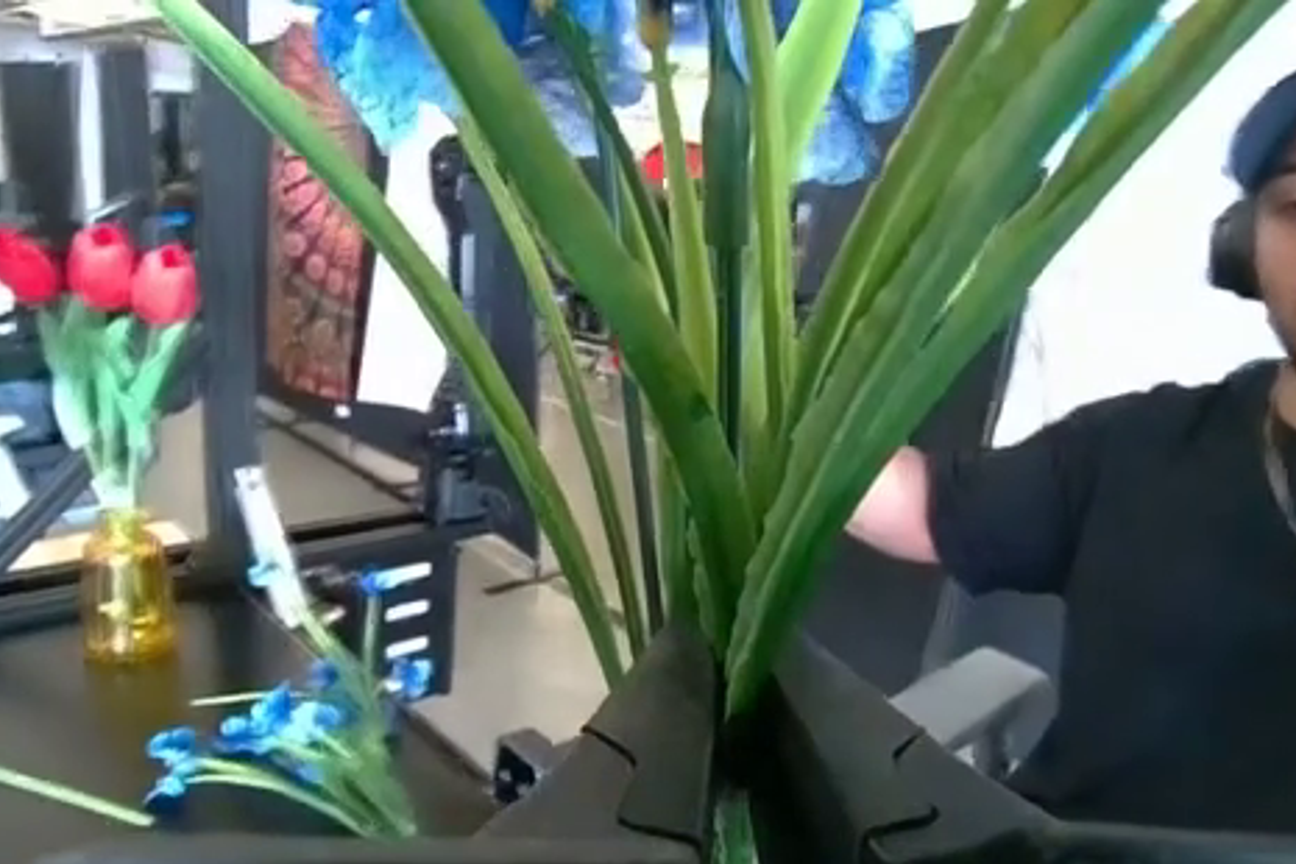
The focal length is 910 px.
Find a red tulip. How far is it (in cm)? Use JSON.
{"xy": [98, 266], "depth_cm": 52.0}
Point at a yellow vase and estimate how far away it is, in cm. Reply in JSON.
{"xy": [129, 600], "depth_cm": 67.3}
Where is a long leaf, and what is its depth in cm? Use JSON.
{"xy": [717, 503], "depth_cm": 9.8}
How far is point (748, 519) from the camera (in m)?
0.101
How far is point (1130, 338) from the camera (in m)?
1.809
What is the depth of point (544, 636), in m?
2.555
